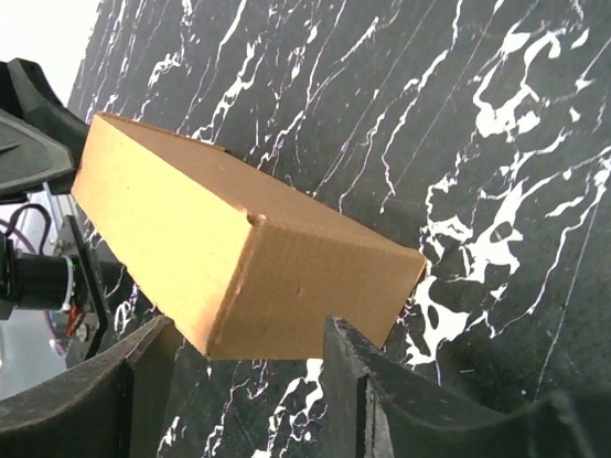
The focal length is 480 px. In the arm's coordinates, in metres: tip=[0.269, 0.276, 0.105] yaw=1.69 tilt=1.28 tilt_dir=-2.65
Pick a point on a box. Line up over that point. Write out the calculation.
Box: pixel (245, 258)
Spot straight below the gripper: (410, 339)
Gap right in the picture: about 0.003 m
Gap up in the picture: about 0.021 m
Picture right, in the arm's axes = (cos(yaw), sin(yaw)) = (cos(1.69), sin(1.69)) = (-0.119, 0.993)
Picture up, in the arm's axes = (-sin(yaw), cos(yaw)) = (-0.993, -0.119)
Move = gap right * picture right + gap up * picture up = 0.003 * (-0.119, 0.993) + 0.021 * (-0.993, -0.119) = (-0.021, 0.000) m
New position = tip + move = (0.269, 0.276) + (-0.021, 0.000) = (0.248, 0.276) m
Length of the move = sqrt((-0.021)^2 + 0.000^2) = 0.021 m
Lined up before the move (within 0.02 m)? 0.021 >= 0.02, so no
